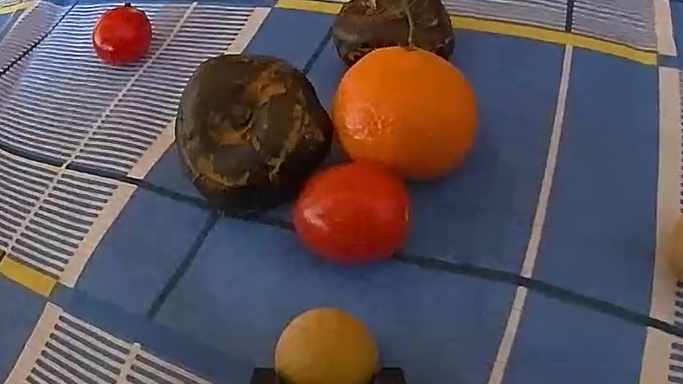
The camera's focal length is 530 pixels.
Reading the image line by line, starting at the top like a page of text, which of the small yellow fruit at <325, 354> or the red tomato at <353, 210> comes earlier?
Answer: the red tomato
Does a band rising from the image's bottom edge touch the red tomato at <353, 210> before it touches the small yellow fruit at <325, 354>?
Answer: no
